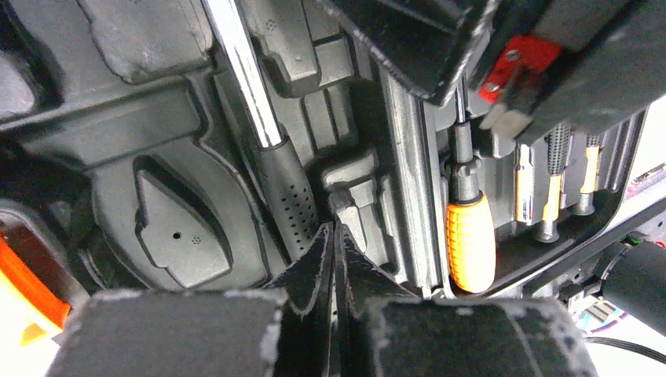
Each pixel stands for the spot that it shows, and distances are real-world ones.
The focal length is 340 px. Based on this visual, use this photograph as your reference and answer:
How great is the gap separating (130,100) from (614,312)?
43.9cm

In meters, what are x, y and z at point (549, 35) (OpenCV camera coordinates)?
(0.033, -0.024, 0.052)

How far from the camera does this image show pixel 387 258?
180 millimetres

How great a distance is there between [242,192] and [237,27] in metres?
0.066

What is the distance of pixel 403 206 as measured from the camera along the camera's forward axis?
153mm

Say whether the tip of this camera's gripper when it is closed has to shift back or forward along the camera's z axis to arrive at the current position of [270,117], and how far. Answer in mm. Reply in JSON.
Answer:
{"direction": "back", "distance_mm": 23}

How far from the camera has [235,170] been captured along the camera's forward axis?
13.9cm

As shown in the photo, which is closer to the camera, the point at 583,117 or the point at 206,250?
the point at 583,117

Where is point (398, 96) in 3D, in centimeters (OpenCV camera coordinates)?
(2.3, -3.6, 13.0)

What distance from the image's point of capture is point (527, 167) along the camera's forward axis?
0.590 feet

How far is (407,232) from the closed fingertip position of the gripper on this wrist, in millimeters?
36

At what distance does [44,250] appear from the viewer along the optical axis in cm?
10.3

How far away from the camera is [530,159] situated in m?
0.180

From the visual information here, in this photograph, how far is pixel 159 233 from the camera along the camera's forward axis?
0.128 metres

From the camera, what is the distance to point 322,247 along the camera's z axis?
112 mm

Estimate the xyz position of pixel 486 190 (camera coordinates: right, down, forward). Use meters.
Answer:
(0.081, 0.000, 0.187)

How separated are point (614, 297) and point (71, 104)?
0.388 metres

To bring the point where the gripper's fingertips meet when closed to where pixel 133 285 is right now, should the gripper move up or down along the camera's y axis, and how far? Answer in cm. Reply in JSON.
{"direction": "down", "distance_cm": 2.1}

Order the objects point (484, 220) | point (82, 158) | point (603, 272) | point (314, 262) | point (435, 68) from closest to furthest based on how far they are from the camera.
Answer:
point (435, 68)
point (314, 262)
point (82, 158)
point (484, 220)
point (603, 272)

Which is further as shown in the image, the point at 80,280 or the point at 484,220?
the point at 484,220

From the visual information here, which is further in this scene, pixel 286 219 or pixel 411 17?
pixel 286 219

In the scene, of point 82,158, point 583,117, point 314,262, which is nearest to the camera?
point 583,117

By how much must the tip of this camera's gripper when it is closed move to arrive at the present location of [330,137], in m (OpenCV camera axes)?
(-0.002, -0.042, 0.007)

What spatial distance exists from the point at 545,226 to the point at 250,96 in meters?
0.195

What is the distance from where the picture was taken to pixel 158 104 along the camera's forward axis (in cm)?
12.4

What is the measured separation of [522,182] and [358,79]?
0.111 metres
